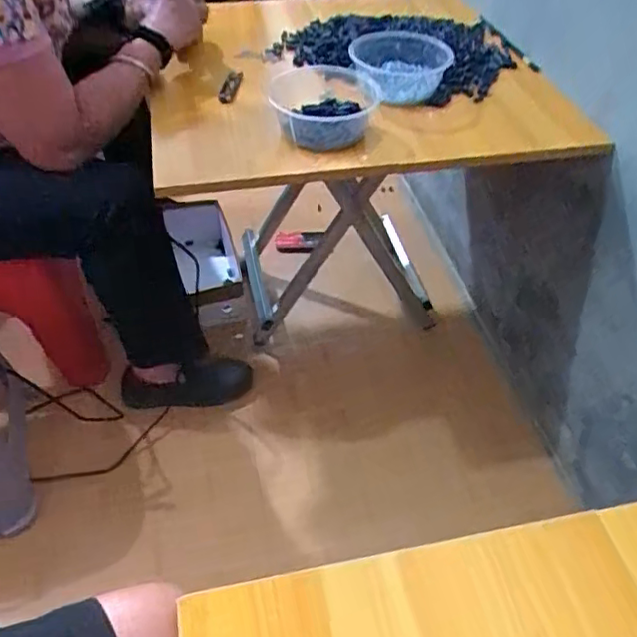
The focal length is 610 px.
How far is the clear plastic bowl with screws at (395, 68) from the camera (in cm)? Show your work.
Edges: (349, 56), (454, 56)
True size ≈ 15.5 cm
Size in pixels = 454 - 349 = 105 px
Depth = focal length · true size / size in pixels = 610 · 15.5 / 105 = 90.0 cm
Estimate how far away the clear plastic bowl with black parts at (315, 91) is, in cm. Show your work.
Edges: (268, 100), (380, 100)
True size ≈ 16.1 cm
Size in pixels = 380 - 268 = 112 px
Depth = focal length · true size / size in pixels = 610 · 16.1 / 112 = 87.7 cm
